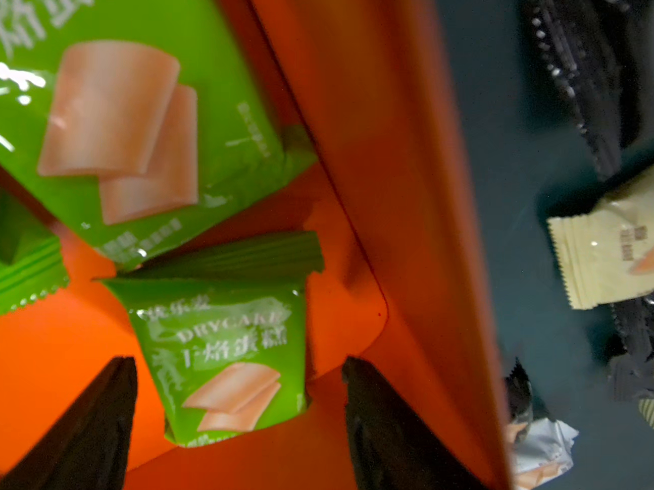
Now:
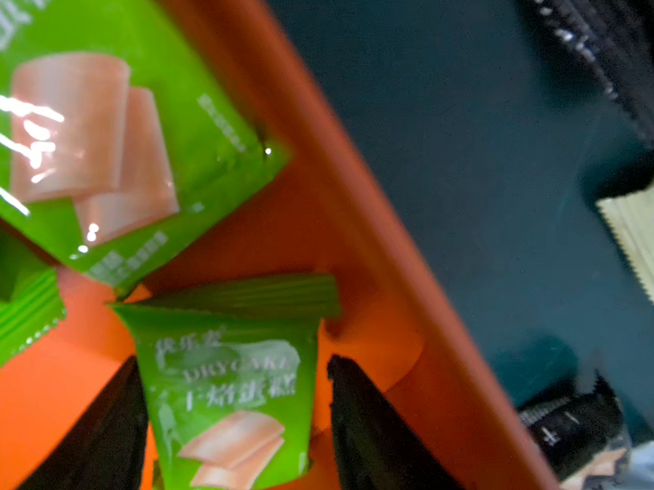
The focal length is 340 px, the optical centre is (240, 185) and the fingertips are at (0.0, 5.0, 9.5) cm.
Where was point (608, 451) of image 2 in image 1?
[514, 424]
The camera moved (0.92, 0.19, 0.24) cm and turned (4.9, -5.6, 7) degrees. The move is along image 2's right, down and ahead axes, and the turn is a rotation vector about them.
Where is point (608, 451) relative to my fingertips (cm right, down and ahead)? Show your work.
Same point in image 1: (514, 424)
Lens distortion: small, but non-square pixels can throw off triangulation
Depth: about 12.1 cm
Right of the camera: about 13.1 cm
Down from the camera: about 8.9 cm
From the fingertips = (right, down, depth) - fingertips = (13.1, 8.9, 12.1) - (0.0, 5.0, 9.5) = (13.1, 3.9, 2.6) cm
If I closed now, would that point be between the fingertips? no
